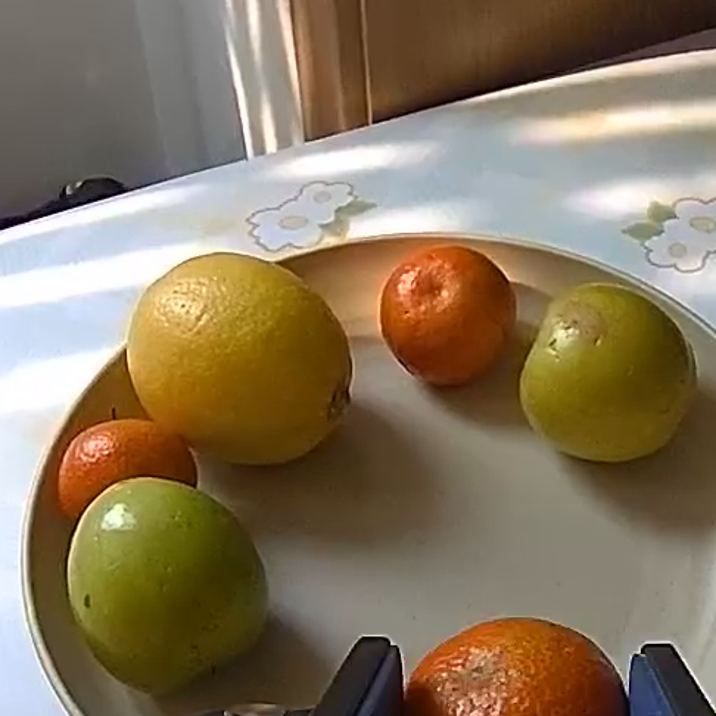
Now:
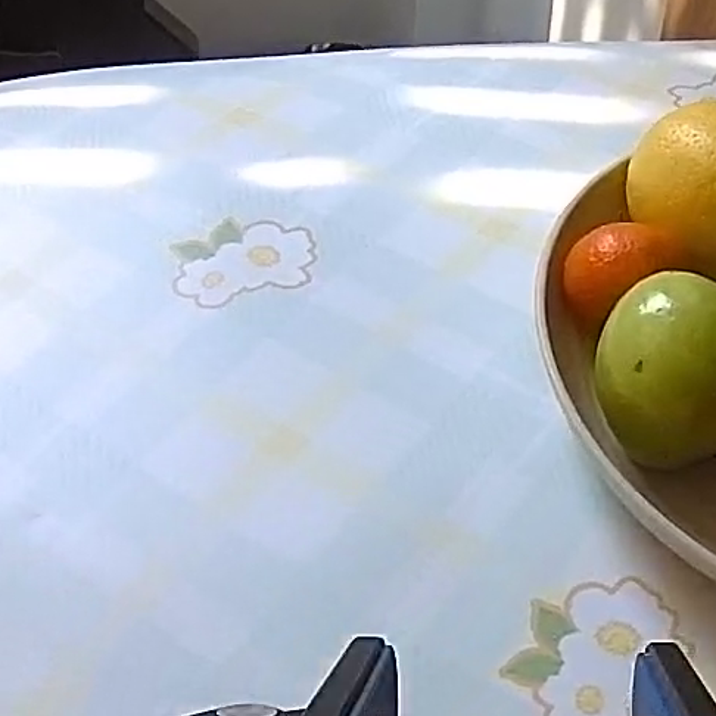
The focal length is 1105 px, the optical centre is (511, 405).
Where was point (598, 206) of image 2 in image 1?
[99, 401]
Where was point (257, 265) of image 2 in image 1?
out of view
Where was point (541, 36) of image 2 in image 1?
[241, 143]
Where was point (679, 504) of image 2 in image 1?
out of view
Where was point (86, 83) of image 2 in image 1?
out of view
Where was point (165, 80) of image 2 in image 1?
out of view
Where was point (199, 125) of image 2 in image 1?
out of view
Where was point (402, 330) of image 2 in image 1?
out of view
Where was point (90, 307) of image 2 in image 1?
out of view
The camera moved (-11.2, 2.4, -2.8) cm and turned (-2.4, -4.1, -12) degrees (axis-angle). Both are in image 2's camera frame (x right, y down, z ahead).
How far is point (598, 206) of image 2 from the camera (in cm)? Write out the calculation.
In image 1: (99, 401)
Lens distortion: too large to triangulate
Estimated depth ≈ 32.3 cm
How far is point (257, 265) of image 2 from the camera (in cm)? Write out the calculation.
In image 1: out of view, so can't triangulate
Estimated depth ≈ 32.9 cm
